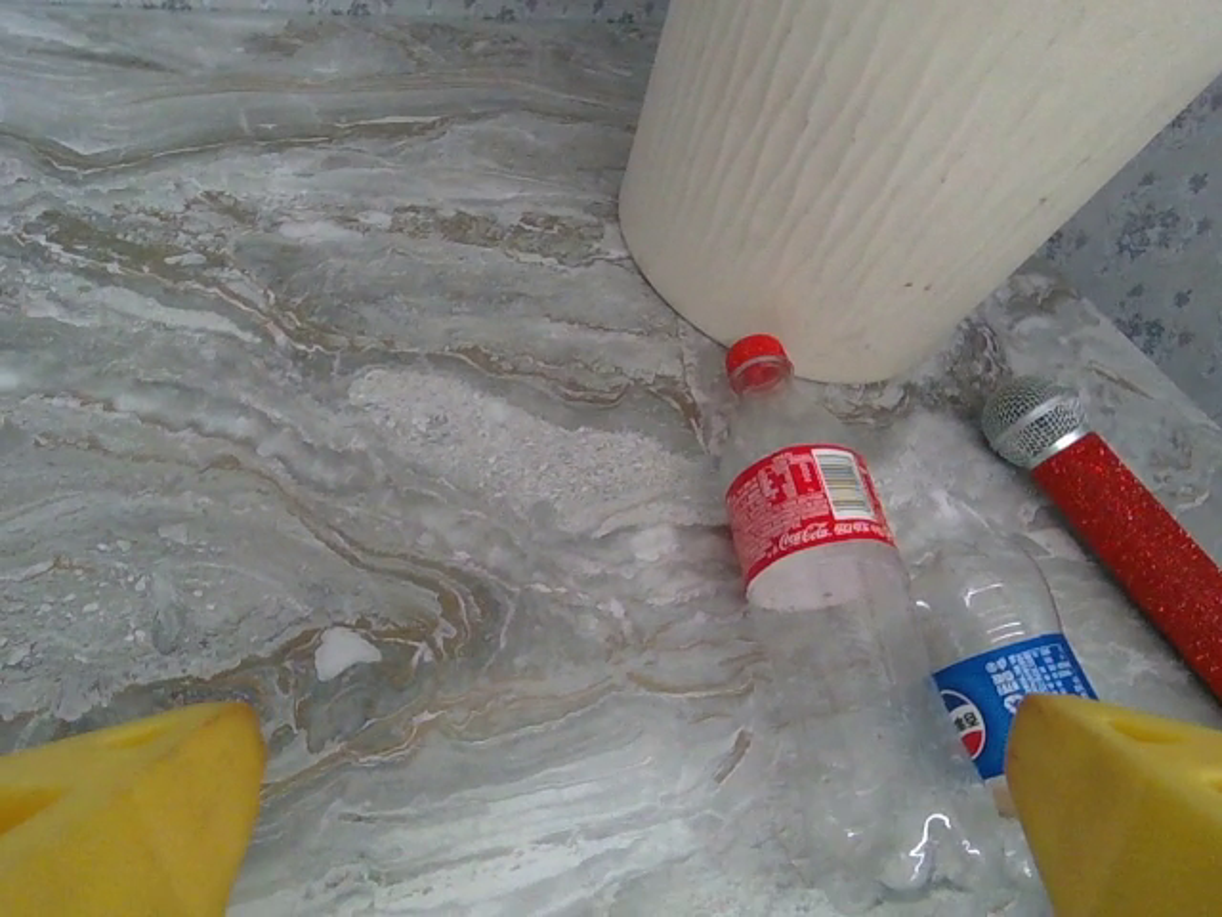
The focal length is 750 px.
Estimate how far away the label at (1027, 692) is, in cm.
27.9
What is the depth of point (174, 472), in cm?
28.1
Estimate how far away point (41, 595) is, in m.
0.244
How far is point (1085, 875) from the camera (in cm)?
7.8
